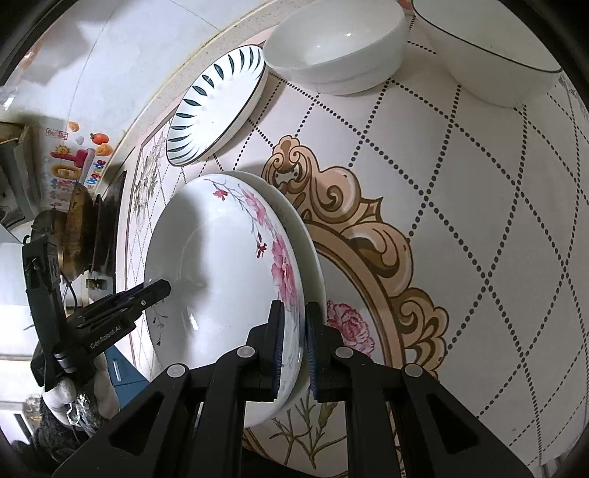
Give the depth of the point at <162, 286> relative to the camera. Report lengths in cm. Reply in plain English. The point at <162, 286> sits about 19.5cm away.
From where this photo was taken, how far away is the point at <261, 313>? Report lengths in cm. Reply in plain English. Looks like 14.5cm.
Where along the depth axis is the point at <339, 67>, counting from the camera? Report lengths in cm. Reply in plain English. Looks like 10.0cm.
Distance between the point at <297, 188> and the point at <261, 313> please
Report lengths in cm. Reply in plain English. Estimated: 9.4cm.
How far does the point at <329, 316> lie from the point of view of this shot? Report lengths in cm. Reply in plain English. Looks like 14.7cm.
